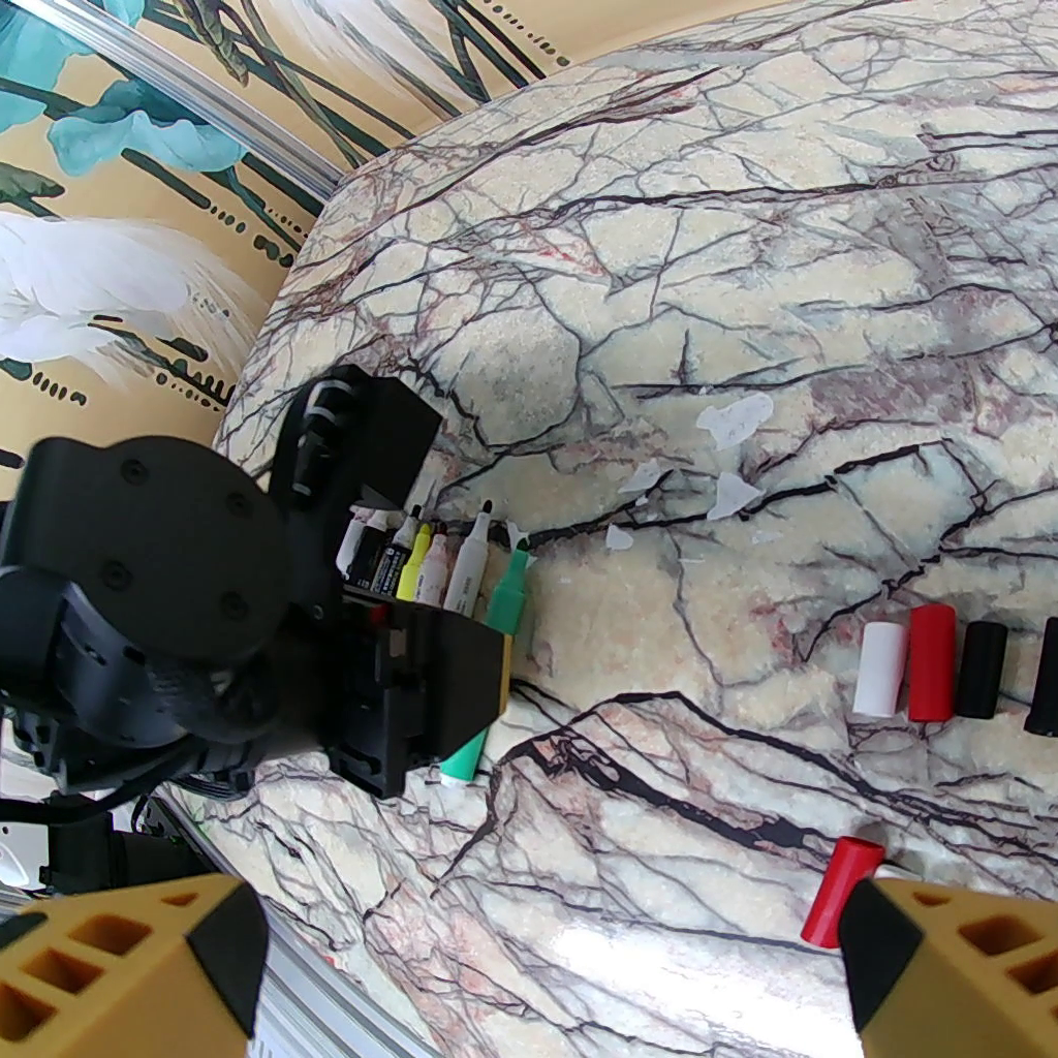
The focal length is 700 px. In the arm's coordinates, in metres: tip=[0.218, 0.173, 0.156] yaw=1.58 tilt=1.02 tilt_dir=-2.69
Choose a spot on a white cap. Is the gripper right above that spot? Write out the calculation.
White cap: at (883, 652)
Spot straight below the gripper: (837, 824)
Gap right in the image ≈ 0.024 m
Gap up in the image ≈ 0.056 m
Image right, in the arm's axes = (cos(yaw), sin(yaw)) = (cos(1.58), sin(1.58)) = (-0.009, 1.000)
Image up, in the arm's axes = (-sin(yaw), cos(yaw)) = (-1.000, -0.009)
Move = gap right × image right + gap up × image up = 0.024 × (-0.009, 1.000) + 0.056 × (-1.000, -0.009) = (-0.056, 0.023) m
Goal = tip + move = (0.218, 0.173) + (-0.056, 0.023) = (0.162, 0.196) m
Distance to move = √((-0.056)² + 0.023²) = 0.061 m
Lined up (within 0.02 m)? 0.061 ≥ 0.02, so no
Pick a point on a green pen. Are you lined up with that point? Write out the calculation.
Green pen: at (506, 600)
Spot straight below the gripper: (837, 824)
Gap right in the image ≈ -0.145 m
Gap up in the image ≈ 0.110 m
Image right, in the arm's axes = (cos(yaw), sin(yaw)) = (cos(1.58), sin(1.58)) = (-0.009, 1.000)
Image up, in the arm's axes = (-sin(yaw), cos(yaw)) = (-1.000, -0.009)
Move = gap right × image right + gap up × image up = -0.145 × (-0.009, 1.000) + 0.110 × (-1.000, -0.009) = (-0.109, -0.146) m
Goal = tip + move = (0.218, 0.173) + (-0.109, -0.146) = (0.109, 0.027) m
Distance to move = √((-0.109)² + (-0.146)²) = 0.182 m
Lined up (within 0.02 m)? 0.182 ≥ 0.02, so no
